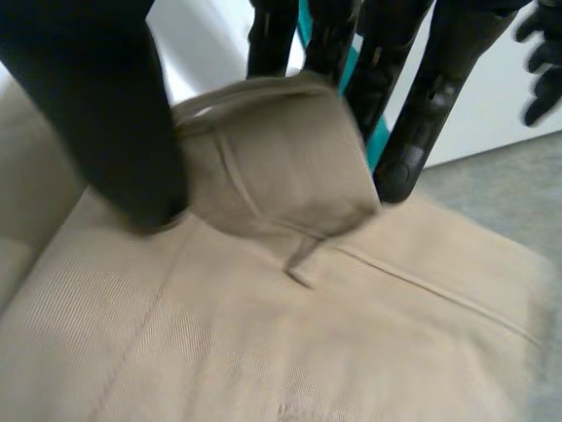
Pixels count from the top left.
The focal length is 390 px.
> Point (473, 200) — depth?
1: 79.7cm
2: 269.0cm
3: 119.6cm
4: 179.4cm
1: 79.7cm
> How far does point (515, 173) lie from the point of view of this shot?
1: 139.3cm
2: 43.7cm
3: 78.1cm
3: 78.1cm
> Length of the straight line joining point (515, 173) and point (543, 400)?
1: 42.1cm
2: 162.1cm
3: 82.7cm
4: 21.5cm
1: 42.1cm
